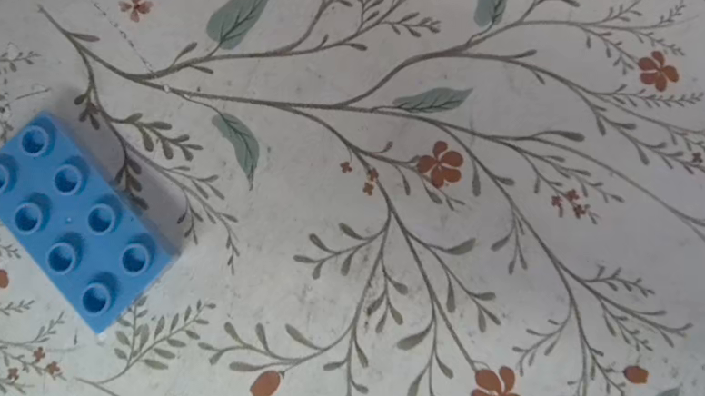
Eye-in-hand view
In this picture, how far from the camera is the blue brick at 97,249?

Around 0.196 meters.

